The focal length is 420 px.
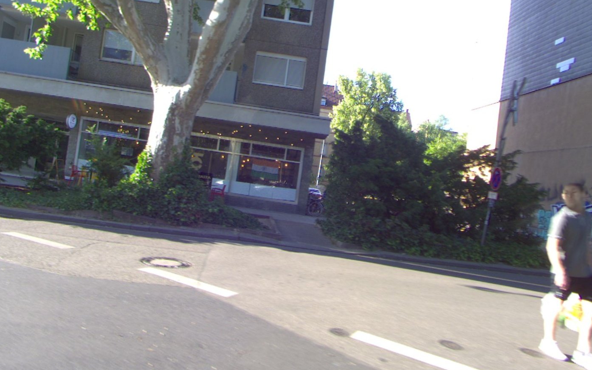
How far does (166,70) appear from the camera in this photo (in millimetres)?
10509

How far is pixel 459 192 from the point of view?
1229cm

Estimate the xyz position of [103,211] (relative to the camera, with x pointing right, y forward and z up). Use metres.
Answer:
(-4.51, 9.79, -0.60)

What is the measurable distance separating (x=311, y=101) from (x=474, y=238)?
917 centimetres

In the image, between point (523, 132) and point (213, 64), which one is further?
point (523, 132)

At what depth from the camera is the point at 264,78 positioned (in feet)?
60.2

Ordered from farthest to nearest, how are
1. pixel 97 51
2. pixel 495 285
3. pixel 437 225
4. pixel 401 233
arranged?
1. pixel 97 51
2. pixel 437 225
3. pixel 401 233
4. pixel 495 285

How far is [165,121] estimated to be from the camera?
1031 centimetres

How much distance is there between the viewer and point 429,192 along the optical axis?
37.0ft

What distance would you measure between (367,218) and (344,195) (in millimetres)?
1222

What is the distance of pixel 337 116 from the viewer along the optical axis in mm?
63223

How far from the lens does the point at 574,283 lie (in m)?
4.42

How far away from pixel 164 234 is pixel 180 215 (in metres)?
0.61

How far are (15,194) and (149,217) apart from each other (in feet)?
11.4

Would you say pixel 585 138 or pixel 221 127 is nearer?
pixel 221 127

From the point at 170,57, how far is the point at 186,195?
3.45 metres

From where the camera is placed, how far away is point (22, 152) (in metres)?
12.3

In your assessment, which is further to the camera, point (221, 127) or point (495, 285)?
point (221, 127)

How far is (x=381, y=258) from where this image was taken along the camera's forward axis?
1006 centimetres

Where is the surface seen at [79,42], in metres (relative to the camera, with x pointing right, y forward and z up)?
(-10.25, 19.60, 6.49)

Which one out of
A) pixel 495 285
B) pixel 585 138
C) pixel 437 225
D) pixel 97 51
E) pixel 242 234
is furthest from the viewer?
pixel 585 138

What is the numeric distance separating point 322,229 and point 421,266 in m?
3.89

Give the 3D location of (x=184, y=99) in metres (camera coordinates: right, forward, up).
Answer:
(-2.75, 10.23, 2.04)
